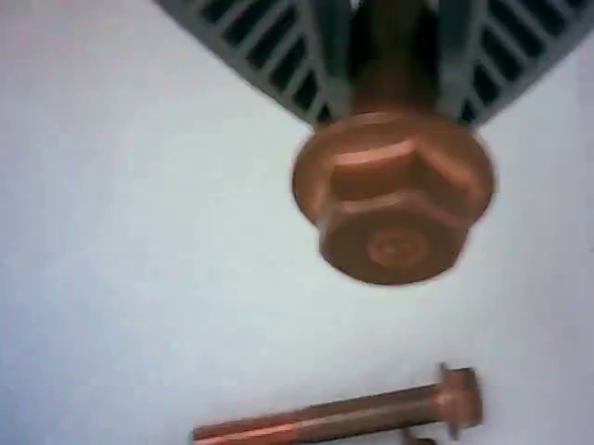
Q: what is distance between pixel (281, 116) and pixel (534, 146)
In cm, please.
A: 14.0
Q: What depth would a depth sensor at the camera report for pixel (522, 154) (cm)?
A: 23.3
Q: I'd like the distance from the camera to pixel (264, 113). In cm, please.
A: 24.3
